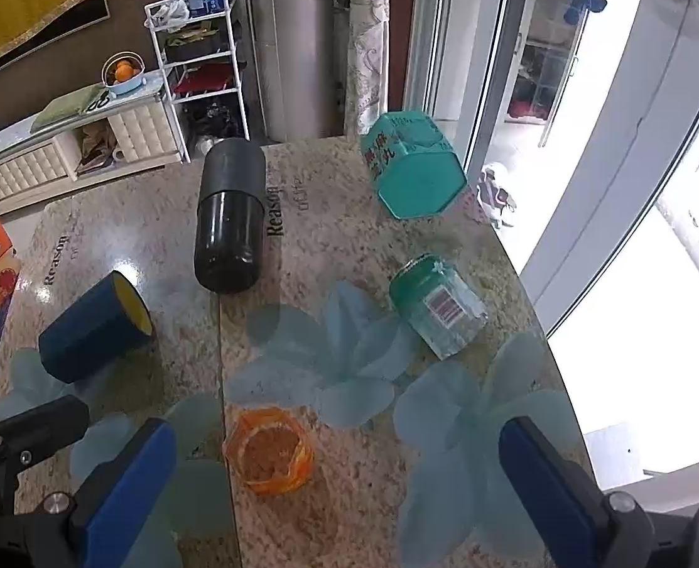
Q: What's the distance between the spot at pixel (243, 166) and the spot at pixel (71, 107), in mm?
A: It's about 1607mm.
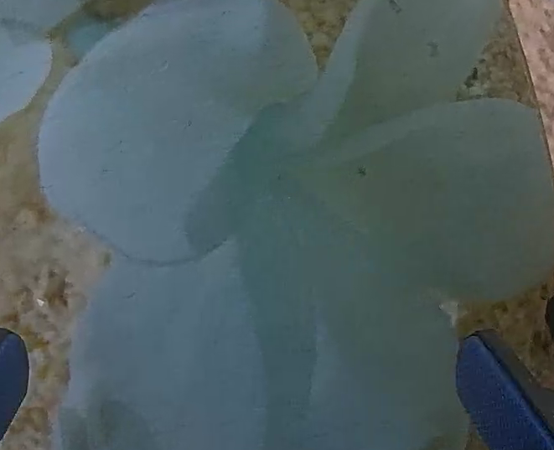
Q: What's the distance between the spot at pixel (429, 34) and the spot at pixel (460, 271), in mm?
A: It's about 81mm.
